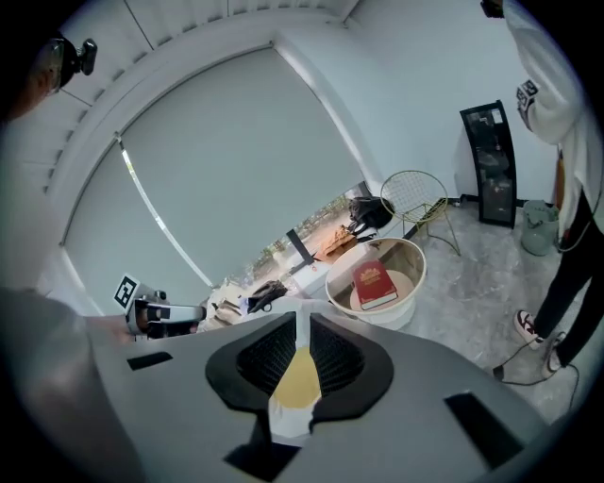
Measured from the camera, the point at (256, 245) is 112.2 cm away.
Seen from the camera, of the point at (274, 308) and the point at (308, 177) the further one is the point at (308, 177).
A string stretched from the point at (345, 276) to the point at (274, 308) would measure 55.8 cm.
